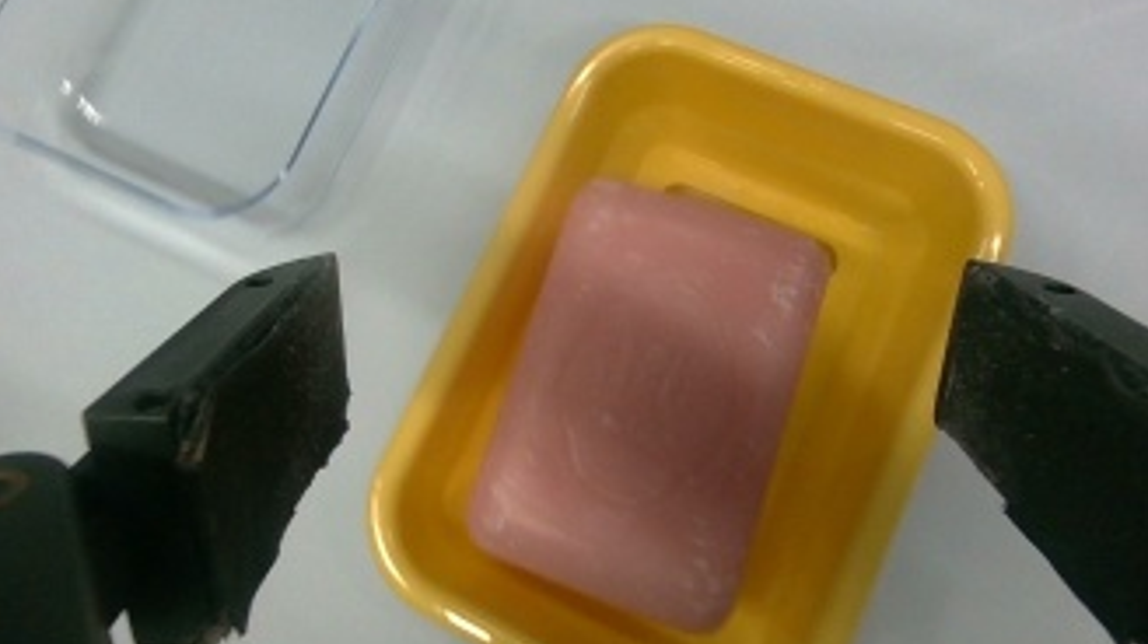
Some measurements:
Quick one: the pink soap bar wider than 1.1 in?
Yes.
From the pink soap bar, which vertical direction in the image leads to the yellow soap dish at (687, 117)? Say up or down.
Up.
